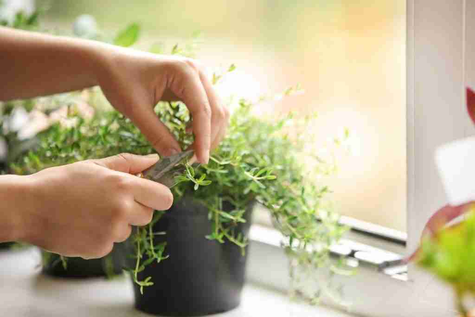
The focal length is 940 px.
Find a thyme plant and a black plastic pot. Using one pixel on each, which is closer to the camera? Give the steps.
Thyme plant: pixel (219, 181), depth ~ 93.7 cm
Black plastic pot: pixel (88, 265), depth ~ 115.8 cm
Comparison: 93.7 < 115.8
Closer: thyme plant
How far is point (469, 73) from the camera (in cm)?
89.4
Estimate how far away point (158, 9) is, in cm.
146.0
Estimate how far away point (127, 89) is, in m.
0.940
